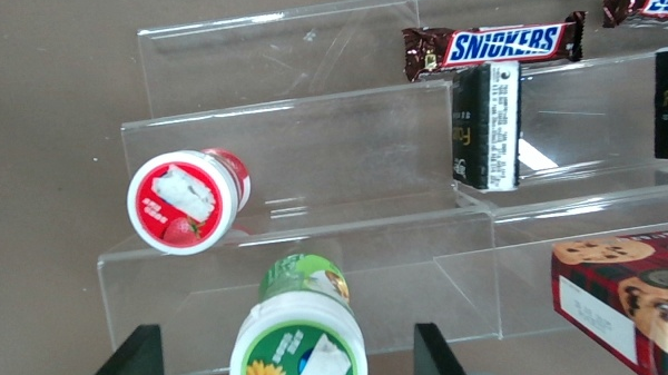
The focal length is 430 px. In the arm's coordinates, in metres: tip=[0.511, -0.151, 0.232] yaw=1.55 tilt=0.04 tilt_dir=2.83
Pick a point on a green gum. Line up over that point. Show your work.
Green gum: pixel (298, 357)
Where the gripper would land: (291, 314)
Offset right in the picture ≈ 0.002 m
Offset up in the picture ≈ -0.016 m
Picture right, in the arm's axes = (cos(yaw), sin(yaw)) = (cos(1.55), sin(1.55)) = (0.021, 1.000)
Picture up, in the arm's axes = (-sin(yaw), cos(yaw)) = (-1.000, 0.021)
Move = offset right × picture right + offset up × picture up = 0.002 × (0.021, 1.000) + (-0.016) × (-1.000, 0.021) = (0.016, 0.002) m
New position = tip + move = (0.511, -0.151) + (0.016, 0.002) = (0.527, -0.149) m
Distance to move = √(0.016² + 0.002²) = 0.016 m
Already lined up (within 0.02 m)? 0.016 < 0.02, so yes
